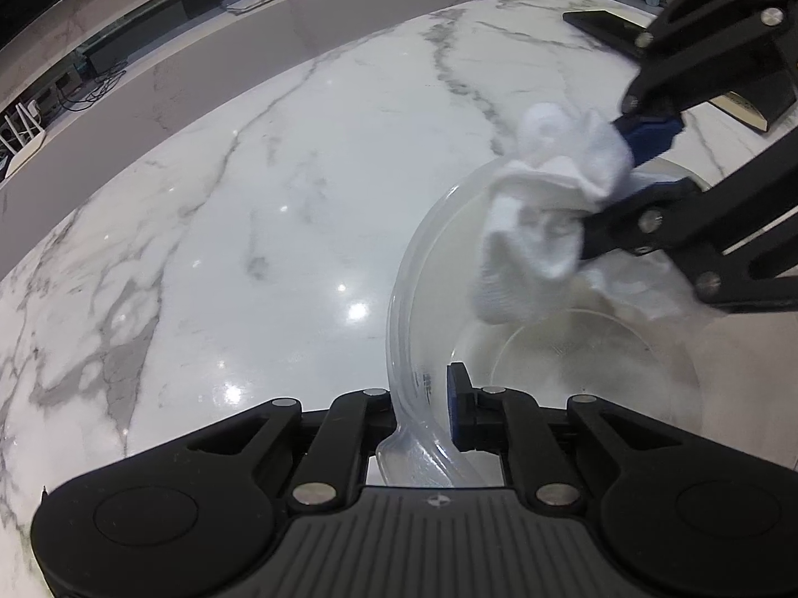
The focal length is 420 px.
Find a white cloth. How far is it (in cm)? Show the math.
Position in the image: (572, 164)
Endpoints: (490, 192), (582, 236)
Size in pixels = sqrt((582 - 490)^2 + (236 - 192)^2) = 102 px
Real size ≈ 3.2 cm
Distance from the camera = focal length * real size / size in pixels = 420 * 3.2 / 102 = 13.2 cm
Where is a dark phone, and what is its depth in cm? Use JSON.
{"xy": [615, 31], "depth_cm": 38.2}
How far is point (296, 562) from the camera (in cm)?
4.2
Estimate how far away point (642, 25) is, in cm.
43.2
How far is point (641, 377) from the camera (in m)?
0.179
